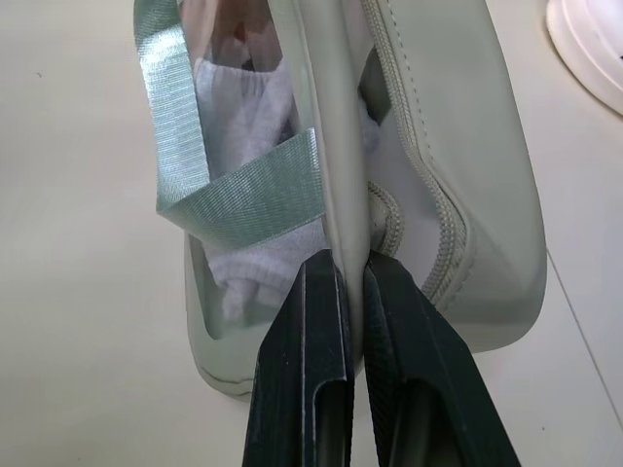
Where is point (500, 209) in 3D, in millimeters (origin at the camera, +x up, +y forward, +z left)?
(6, 96, -49)

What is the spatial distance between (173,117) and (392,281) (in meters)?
0.112

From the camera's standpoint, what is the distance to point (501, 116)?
0.346ft

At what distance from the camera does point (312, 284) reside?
73 mm

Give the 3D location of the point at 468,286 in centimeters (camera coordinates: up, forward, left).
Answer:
(-1.3, 9.2, -3.9)

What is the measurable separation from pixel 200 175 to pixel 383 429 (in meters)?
0.103

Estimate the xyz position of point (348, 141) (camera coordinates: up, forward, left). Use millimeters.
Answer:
(19, 81, -9)

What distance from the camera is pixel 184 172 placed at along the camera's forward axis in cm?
14.0

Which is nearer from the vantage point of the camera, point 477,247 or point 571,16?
point 477,247

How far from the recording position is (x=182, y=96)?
148 mm

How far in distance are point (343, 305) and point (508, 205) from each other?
5.6 cm

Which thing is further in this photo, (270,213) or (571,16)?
(571,16)

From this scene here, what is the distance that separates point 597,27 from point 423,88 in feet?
1.289

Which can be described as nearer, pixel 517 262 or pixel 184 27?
pixel 517 262

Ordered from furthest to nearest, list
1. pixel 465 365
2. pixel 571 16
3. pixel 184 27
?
pixel 571 16
pixel 184 27
pixel 465 365

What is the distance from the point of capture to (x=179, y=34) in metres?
0.152

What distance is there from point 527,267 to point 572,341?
252mm

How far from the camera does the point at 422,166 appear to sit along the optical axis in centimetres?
9.3

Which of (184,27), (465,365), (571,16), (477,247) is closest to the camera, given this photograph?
(465,365)

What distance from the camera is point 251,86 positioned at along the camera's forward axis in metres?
0.161

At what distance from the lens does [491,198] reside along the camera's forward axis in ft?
0.315

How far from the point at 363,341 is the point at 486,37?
0.309ft

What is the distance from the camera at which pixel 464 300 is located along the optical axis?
9.3cm
